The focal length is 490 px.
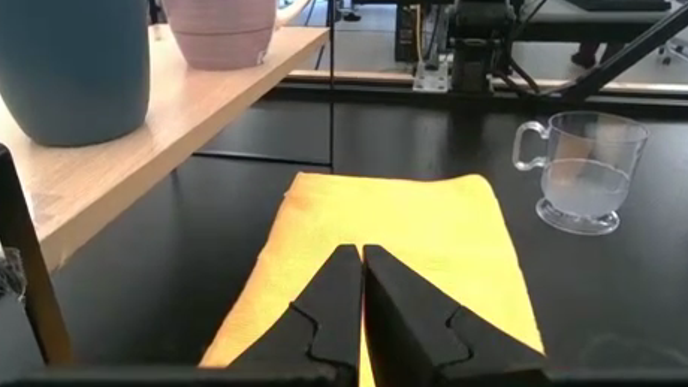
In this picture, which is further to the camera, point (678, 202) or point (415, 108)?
point (415, 108)

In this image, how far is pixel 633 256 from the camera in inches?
14.91

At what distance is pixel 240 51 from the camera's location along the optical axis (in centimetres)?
31.6

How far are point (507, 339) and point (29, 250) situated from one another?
12.6cm

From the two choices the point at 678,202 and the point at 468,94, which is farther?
the point at 468,94

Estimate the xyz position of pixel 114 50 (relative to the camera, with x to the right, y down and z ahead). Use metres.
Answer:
(-0.095, -0.060, 0.194)

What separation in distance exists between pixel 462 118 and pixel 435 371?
62.2 centimetres

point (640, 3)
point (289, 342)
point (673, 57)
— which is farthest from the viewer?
point (673, 57)

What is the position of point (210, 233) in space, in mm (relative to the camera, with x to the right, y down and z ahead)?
(-114, 34, 406)

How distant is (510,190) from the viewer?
47.1 cm

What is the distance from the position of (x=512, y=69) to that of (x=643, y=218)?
1.180ft

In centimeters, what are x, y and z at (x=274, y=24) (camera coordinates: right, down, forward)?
(-4.8, -11.6, 32.9)

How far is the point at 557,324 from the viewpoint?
1.027ft

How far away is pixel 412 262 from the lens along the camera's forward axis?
364 millimetres

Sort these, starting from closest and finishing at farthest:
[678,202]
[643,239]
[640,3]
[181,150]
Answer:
[181,150]
[643,239]
[678,202]
[640,3]

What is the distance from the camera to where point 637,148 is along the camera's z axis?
1.274ft

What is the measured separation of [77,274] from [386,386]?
34.4cm

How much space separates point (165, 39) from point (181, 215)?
16.1 cm

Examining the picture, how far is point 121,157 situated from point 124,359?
151 mm

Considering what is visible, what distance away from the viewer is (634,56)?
64.7 cm

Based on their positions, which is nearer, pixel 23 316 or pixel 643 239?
pixel 23 316

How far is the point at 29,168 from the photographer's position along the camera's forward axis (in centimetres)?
18.2

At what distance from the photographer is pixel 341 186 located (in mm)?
472
